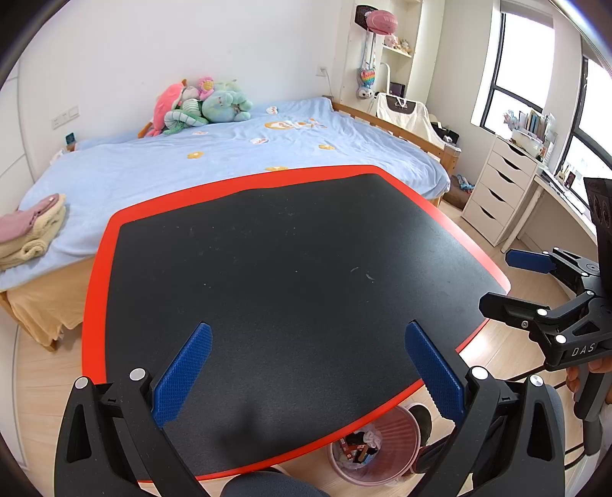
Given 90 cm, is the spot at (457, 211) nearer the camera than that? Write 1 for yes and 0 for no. 0
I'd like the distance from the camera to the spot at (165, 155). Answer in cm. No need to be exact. about 76 cm
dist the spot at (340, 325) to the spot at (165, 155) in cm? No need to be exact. about 94 cm
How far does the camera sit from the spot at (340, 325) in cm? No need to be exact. about 27 cm
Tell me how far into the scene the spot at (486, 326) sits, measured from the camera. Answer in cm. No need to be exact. about 80 cm
